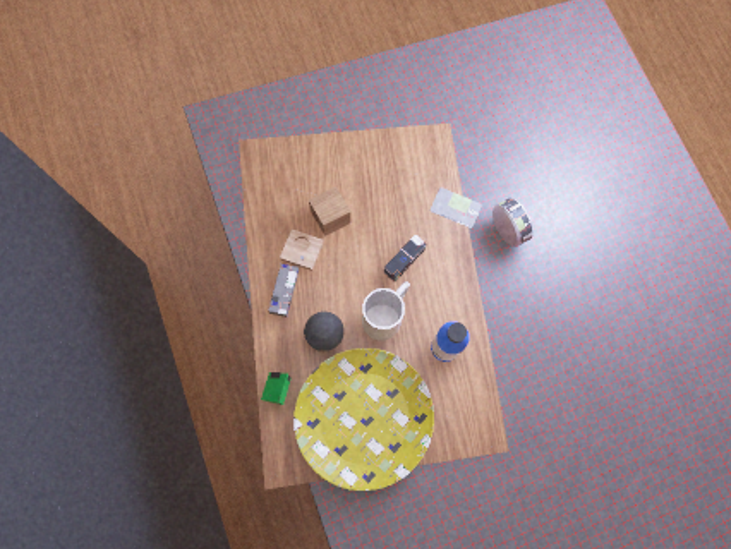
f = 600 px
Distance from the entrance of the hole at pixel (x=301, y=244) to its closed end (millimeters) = 8 millimeters
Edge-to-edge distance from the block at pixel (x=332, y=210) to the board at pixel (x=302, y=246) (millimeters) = 11 millimeters
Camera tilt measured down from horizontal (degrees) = 73 degrees
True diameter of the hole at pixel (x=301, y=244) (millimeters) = 29 millimeters
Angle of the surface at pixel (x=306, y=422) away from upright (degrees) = 62 degrees
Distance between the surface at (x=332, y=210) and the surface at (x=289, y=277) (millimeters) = 138 millimeters
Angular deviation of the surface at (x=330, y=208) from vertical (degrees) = 89 degrees
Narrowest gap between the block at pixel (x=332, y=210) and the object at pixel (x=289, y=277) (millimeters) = 79 millimeters
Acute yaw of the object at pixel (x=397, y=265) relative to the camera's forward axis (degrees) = 40 degrees
